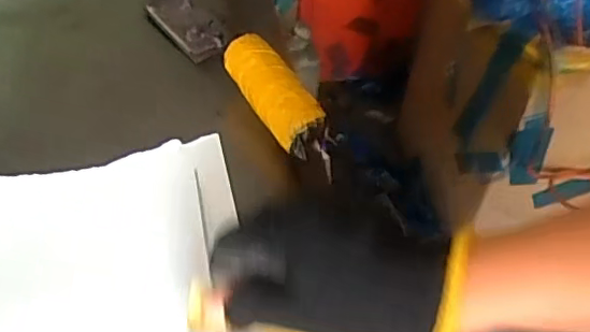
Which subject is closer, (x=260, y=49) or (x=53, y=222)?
(x=53, y=222)

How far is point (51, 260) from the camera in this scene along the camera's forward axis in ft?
1.296

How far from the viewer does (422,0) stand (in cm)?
141.6

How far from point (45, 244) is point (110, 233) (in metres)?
0.039

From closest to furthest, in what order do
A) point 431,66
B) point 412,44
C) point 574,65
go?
point 574,65, point 431,66, point 412,44

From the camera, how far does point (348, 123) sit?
58.83 inches

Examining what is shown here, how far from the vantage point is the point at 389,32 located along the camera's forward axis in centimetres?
151.8

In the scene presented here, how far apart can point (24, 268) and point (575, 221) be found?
0.314m

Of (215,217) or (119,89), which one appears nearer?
(215,217)

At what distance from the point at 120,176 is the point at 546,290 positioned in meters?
0.273

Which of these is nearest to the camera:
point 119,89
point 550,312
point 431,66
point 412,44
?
point 550,312

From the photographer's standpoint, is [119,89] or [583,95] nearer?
[119,89]

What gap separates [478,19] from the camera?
101.4cm

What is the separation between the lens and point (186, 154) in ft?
1.434

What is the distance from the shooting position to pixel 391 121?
156.8cm

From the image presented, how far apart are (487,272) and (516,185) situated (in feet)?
2.849

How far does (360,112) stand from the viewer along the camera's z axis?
154.4 centimetres

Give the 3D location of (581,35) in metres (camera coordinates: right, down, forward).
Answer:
(0.455, -0.206, 0.975)

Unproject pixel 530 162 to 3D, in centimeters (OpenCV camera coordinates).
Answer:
(40.2, -0.6, 105.8)

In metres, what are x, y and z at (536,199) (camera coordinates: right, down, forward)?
(0.439, 0.060, 1.128)

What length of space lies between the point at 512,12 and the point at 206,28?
0.695 metres

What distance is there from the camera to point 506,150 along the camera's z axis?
3.525 ft

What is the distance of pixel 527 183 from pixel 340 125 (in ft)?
1.625
